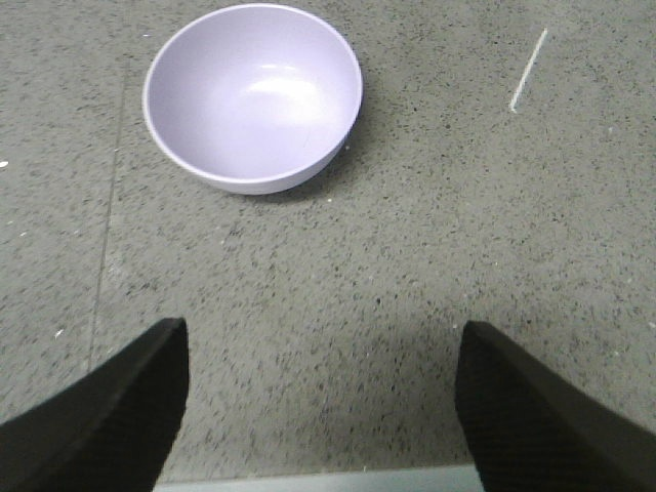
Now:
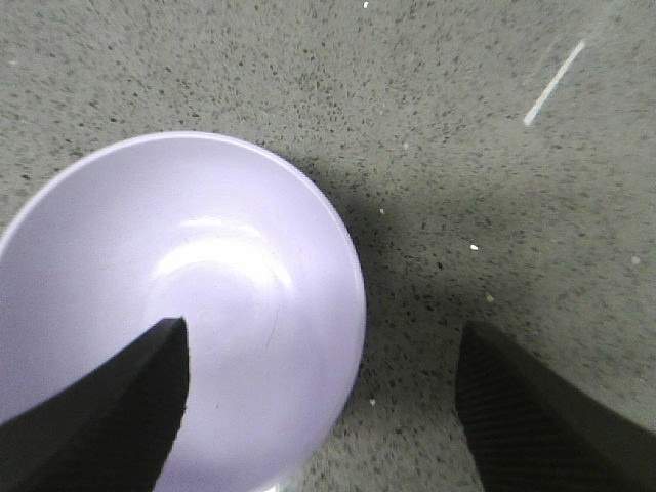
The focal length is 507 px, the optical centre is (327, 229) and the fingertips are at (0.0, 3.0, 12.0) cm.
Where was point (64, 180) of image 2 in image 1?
[193, 26]
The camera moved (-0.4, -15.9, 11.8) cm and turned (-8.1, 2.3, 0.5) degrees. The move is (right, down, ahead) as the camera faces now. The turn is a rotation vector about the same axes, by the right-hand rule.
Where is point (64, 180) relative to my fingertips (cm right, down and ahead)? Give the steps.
In image 1: (193, 26)
Lens distortion: small
Without the rotation = (193, 26) rotated by (8.1, -2.3, -0.5) degrees = (158, -65)
Disparity in y = -65 - 180 = -245 px
Pixels from centre = -65 - 229 = -294 px
Depth = (focal length * move down - pixels from centre * move ahead) / disparity = (507 * (-15.9) - (-294) * 11.8) / (-245) = (-8061.3 - (-3469.2)) / (-245) = -4592.1 / (-245) = 18.7 cm
Right of the camera = (x - centre x) * depth / focal length = (64 - 327) * 18.7 / 507 = -9.7 cm
Down from the camera = (y - centre y) * depth / focal length = (180 - 229) * 18.7 / 507 = -1.8 cm
Offset = (right, down, depth) - fingertips = (-9.7, -1.8, 18.7) - (0.0, 3.0, 12.0) = (-9.7, -4.8, 6.7) cm
If I closed now, would that point be between the fingertips? no
